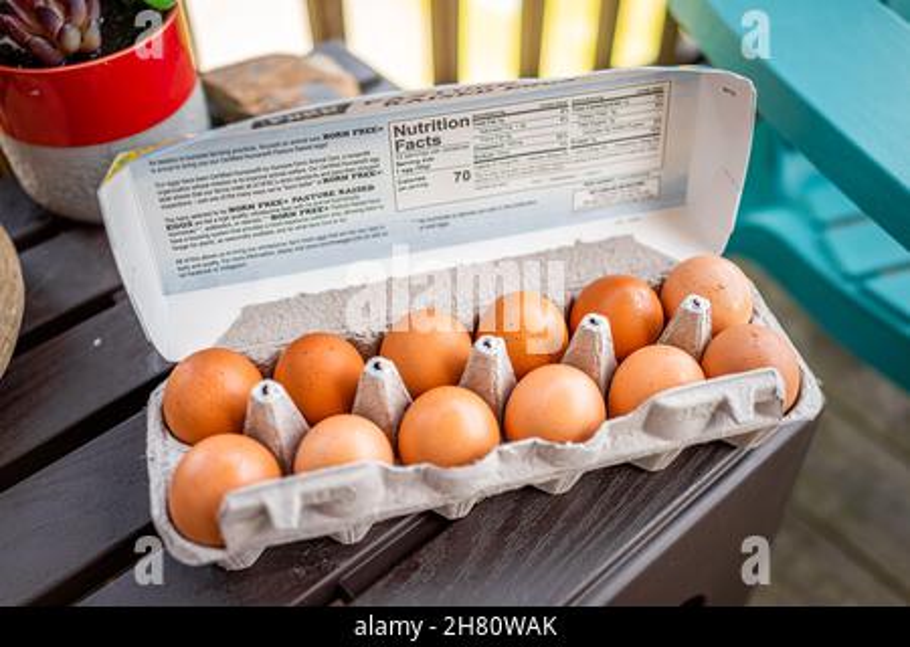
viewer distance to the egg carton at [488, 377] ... 58.5 centimeters.
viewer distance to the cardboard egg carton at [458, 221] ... 65.6 centimeters.
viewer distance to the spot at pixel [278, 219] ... 62.9 centimeters.
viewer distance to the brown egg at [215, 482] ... 54.0 centimeters.
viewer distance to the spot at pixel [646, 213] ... 68.1 centimeters.
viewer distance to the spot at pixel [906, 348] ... 81.6 centimeters.
